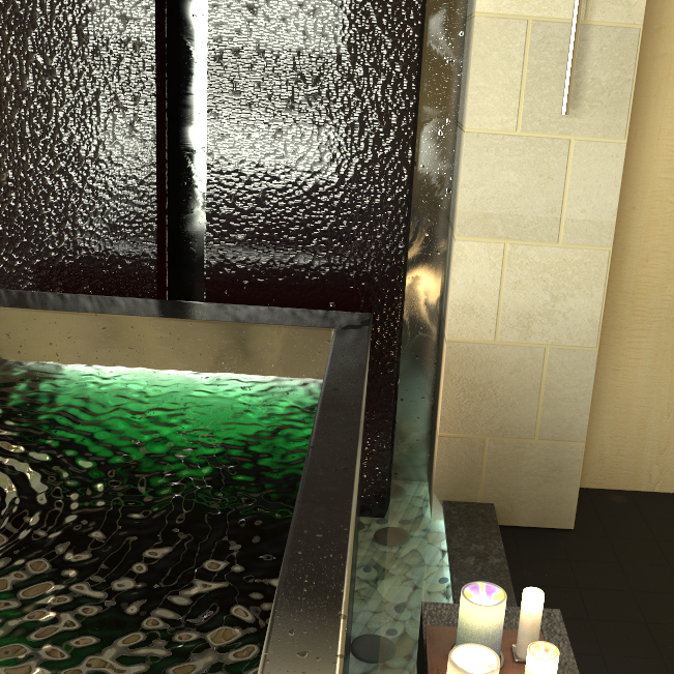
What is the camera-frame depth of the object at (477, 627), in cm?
187.4
